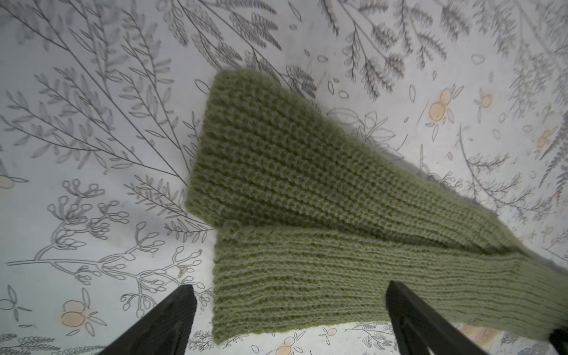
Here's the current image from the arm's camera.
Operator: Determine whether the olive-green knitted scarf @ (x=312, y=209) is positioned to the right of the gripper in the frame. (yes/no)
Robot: Yes
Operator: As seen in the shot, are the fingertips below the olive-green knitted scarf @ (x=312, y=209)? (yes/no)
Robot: Yes
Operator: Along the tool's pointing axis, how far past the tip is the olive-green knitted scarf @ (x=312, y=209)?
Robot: 4.0 cm
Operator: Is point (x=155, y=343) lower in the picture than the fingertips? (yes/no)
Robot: Yes
